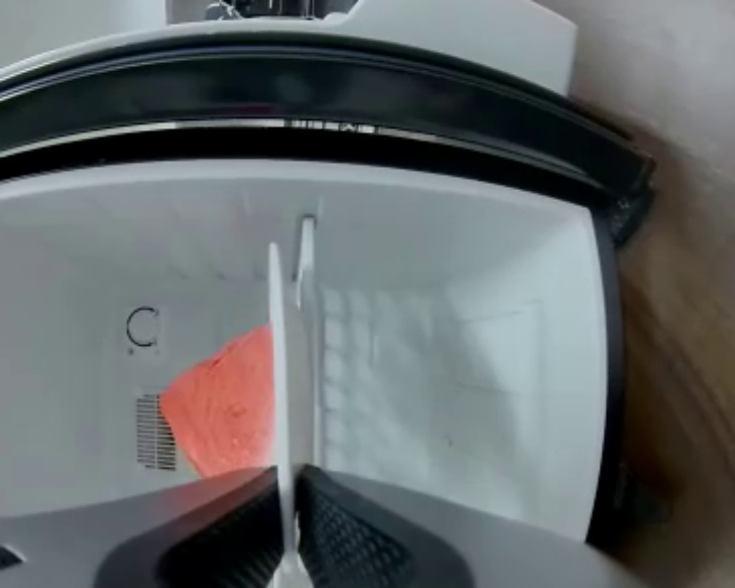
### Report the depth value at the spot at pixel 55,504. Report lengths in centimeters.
About 14.2 cm from the camera.

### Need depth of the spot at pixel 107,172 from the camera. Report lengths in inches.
Depth: 4.5 in.

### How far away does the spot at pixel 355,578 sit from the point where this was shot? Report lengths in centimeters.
It's about 6.8 cm away.

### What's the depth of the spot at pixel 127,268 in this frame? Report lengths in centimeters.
Its depth is about 23.0 cm.

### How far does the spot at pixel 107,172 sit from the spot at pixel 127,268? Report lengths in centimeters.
Estimated: 15.5 cm.

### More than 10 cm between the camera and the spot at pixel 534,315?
Yes.

